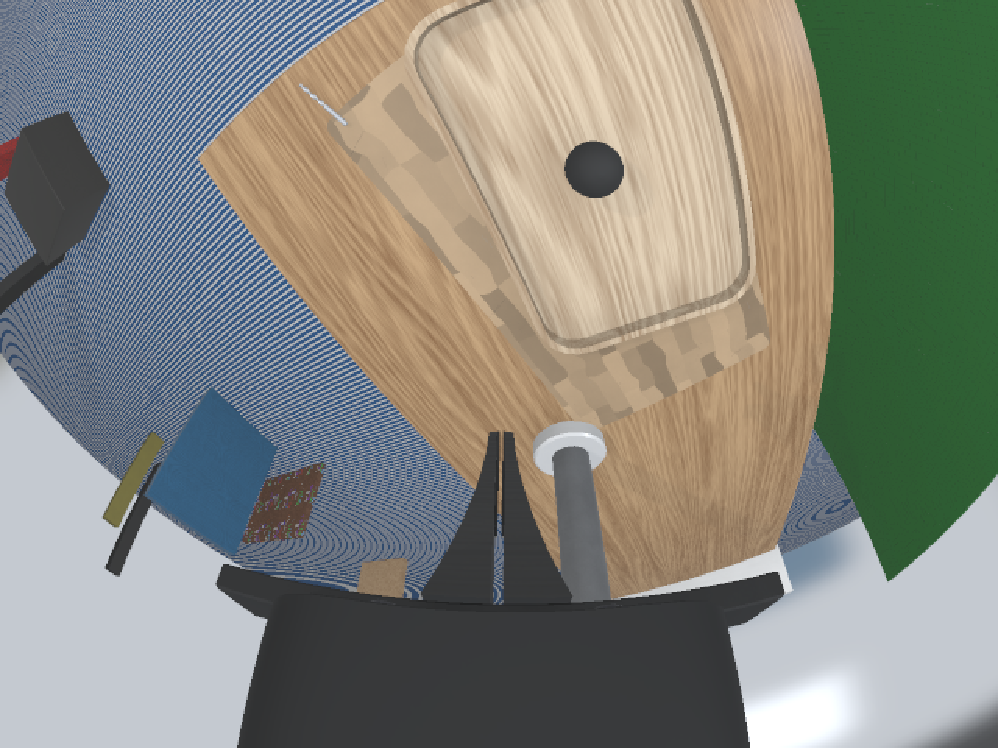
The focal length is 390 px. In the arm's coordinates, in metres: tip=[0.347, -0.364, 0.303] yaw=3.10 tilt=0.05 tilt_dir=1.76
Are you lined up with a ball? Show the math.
Ball: pixel (594, 169)
Spot straight below the gripper: (502, 196)
Gap right in the picture ≈ 0.061 m
Gap up in the picture ≈ 0.033 m
Picture right, in the arm's axes = (cos(yaw), sin(yaw)) = (cos(3.10), sin(3.10)) = (-0.999, 0.042)
Picture up, in the arm's axes = (-sin(yaw), cos(yaw)) = (-0.042, -0.999)
Move = gap right · picture right + gap up · picture up = 0.061 · (-0.999, 0.042) + 0.033 · (-0.042, -0.999) = (-0.062, -0.030) m
Goal = tip + move = (0.347, -0.364) + (-0.062, -0.030) = (0.285, -0.394) m
Length of the move = √((-0.062)² + (-0.030)²) = 0.069 m
Lined up (within 0.02 m)? 0.069 ≥ 0.02, so no
